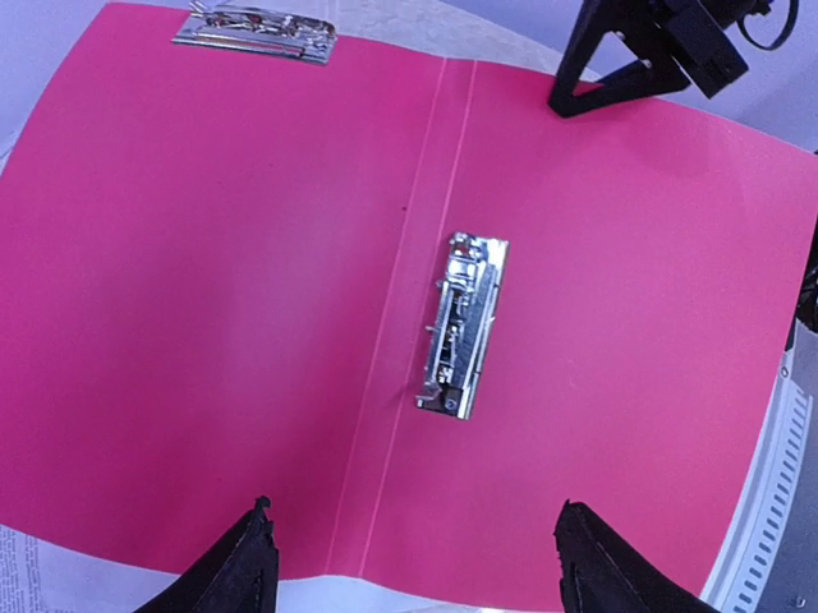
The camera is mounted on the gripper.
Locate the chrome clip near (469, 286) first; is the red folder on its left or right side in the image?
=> left
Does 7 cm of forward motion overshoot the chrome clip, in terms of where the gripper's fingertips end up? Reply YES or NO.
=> NO
